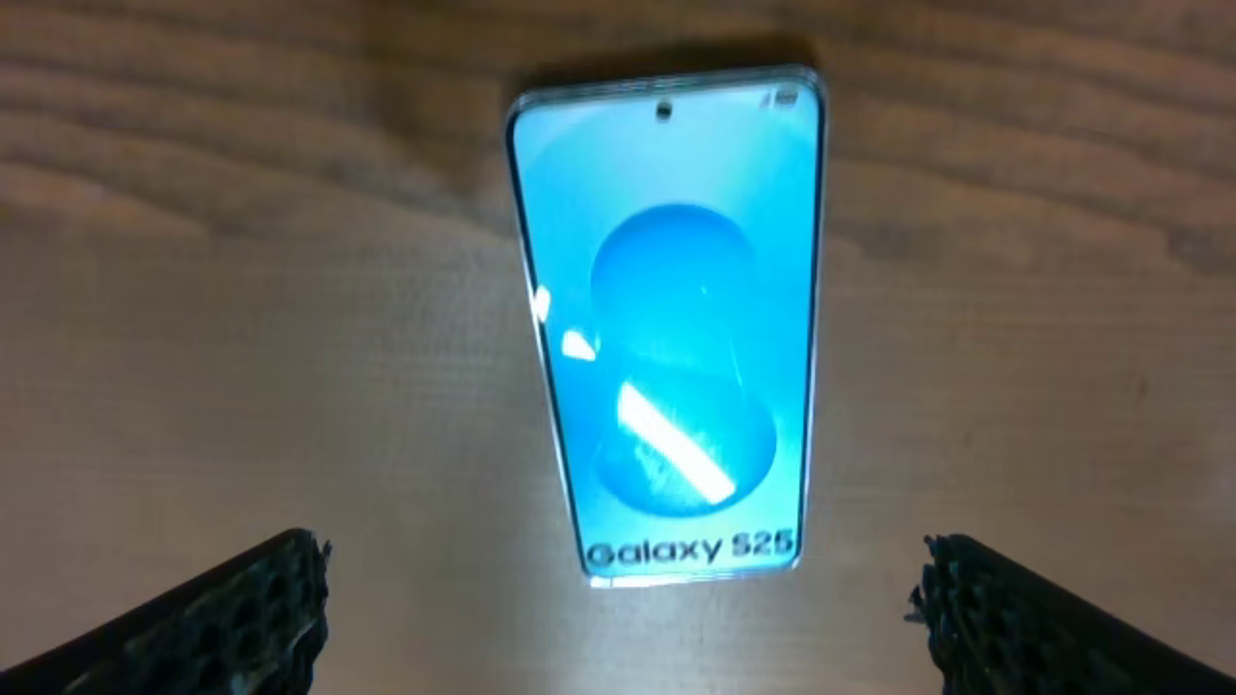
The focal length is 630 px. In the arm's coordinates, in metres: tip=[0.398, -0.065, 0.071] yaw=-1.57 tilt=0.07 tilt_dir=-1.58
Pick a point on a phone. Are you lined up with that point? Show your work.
Phone: pixel (667, 165)
Spot straight below the gripper: (601, 358)
Error right in the picture ≈ 0.015 m
Error up in the picture ≈ 0.047 m
Picture right, in the arm's axes = (cos(yaw), sin(yaw)) = (cos(-1.57), sin(-1.57)) = (0.001, -1.000)
Picture up, in the arm's axes = (-sin(yaw), cos(yaw)) = (1.000, 0.001)
Move = error right × picture right + error up × picture up = 0.015 × (0.001, -1.000) + 0.047 × (1.000, 0.001) = (0.047, -0.015) m
New position = tip + move = (0.398, -0.065) + (0.047, -0.015) = (0.445, -0.080) m
Length of the move = √(0.047² + (-0.015)²) = 0.049 m
Lined up (within 0.02 m)? 0.049 ≥ 0.02, so no
